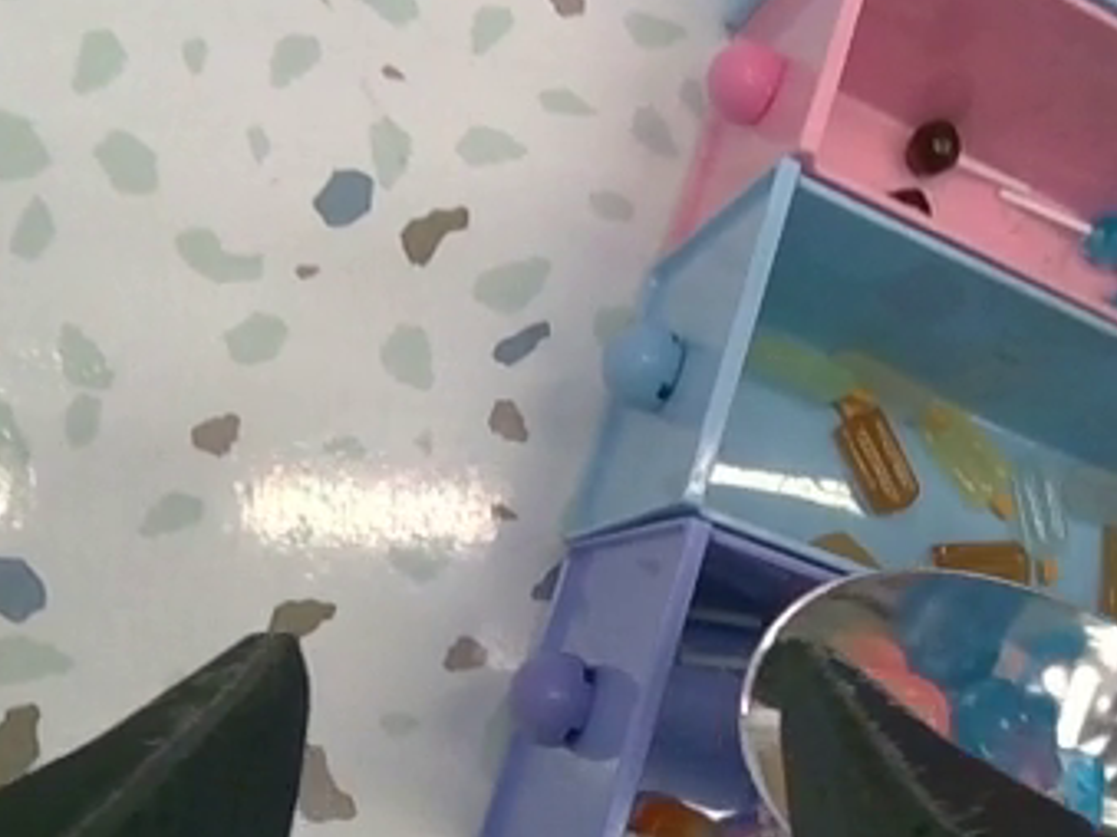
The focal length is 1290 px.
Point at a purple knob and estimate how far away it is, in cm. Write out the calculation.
Pixel: (548, 690)
Edges: (550, 654), (550, 746)
Apparent span = 746 - 654 = 92 px
Real span ≈ 1.8 cm
Distance = focal length · real span / apparent span = 1290 · 1.8 / 92 = 25.2 cm
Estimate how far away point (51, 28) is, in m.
0.286
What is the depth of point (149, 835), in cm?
9.5
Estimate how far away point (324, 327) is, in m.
0.295
